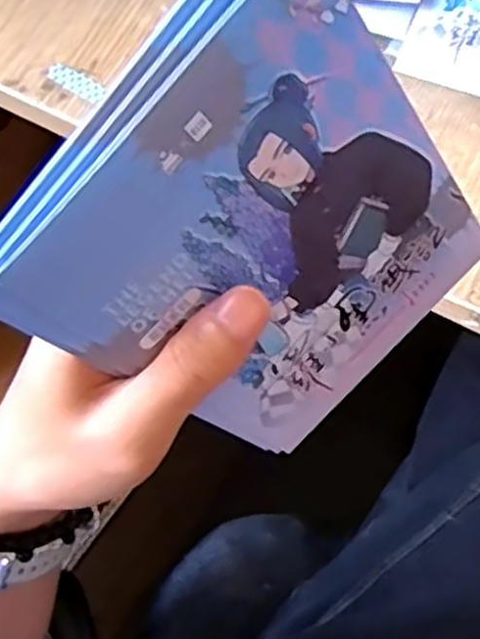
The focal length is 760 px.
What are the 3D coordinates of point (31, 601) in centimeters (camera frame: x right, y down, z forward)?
(-10.0, 13.6, 36.3)

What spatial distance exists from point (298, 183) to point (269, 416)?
0.092 meters

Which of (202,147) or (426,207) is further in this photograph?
(426,207)

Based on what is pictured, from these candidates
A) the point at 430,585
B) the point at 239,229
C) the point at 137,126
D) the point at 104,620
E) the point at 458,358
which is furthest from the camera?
the point at 104,620

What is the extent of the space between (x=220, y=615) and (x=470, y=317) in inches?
13.91

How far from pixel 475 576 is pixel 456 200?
0.273 meters

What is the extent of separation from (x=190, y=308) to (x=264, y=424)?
0.069 metres

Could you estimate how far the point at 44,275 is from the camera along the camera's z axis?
0.195 meters

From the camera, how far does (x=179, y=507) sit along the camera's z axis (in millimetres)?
1143

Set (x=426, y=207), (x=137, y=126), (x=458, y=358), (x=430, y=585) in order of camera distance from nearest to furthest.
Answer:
(x=137, y=126) < (x=426, y=207) < (x=430, y=585) < (x=458, y=358)

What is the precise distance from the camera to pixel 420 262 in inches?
10.42

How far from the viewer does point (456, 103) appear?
0.444 m

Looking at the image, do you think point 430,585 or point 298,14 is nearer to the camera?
point 298,14

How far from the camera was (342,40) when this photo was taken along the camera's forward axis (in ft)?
0.650

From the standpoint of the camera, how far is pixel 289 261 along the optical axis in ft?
0.763

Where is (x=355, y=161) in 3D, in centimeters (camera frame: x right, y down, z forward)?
(3.3, -4.5, 22.2)

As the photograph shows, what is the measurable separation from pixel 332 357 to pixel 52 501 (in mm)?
107

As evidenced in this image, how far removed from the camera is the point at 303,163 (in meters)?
0.213

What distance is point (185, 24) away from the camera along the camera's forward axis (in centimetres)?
18.1

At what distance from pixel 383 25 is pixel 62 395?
0.304m

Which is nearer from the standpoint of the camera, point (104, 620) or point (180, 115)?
point (180, 115)

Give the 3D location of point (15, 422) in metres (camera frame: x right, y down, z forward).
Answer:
(-0.072, 0.033, 0.246)

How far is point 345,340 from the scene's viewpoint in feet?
0.878
